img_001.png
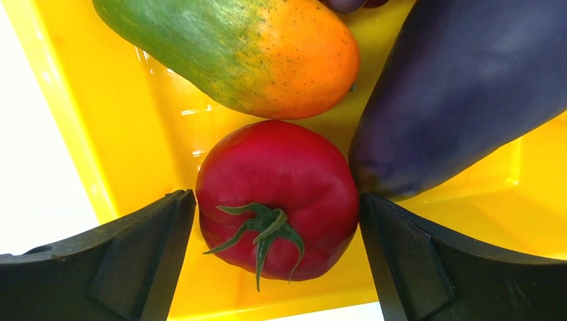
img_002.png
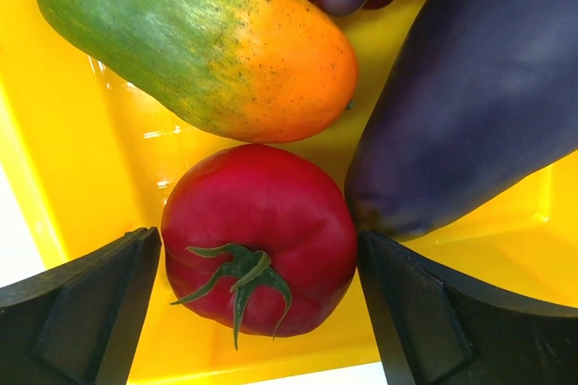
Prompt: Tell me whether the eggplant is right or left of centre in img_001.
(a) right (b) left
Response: (a)

